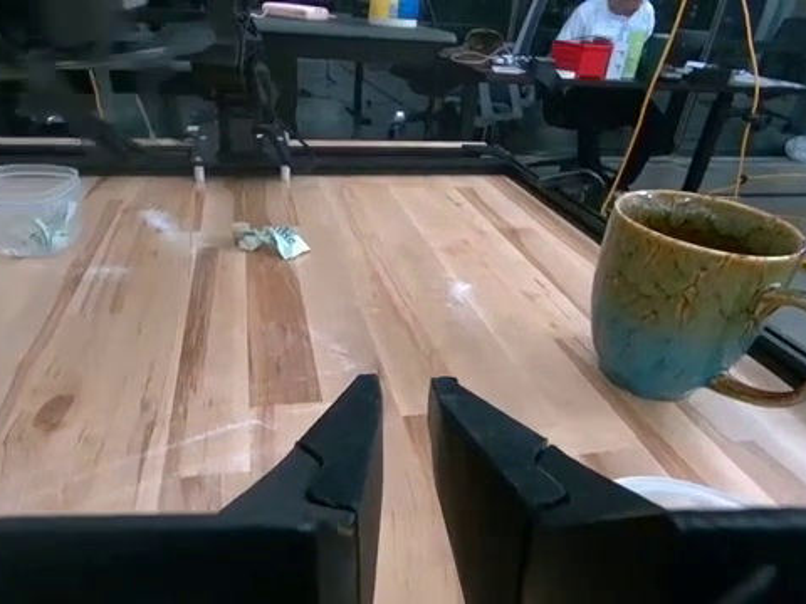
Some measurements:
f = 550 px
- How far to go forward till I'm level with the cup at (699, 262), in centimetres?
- Approx. 17.5 centimetres.
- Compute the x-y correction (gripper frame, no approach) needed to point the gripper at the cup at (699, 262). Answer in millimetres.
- Shift 166 millimetres to the right and 22 millimetres down.
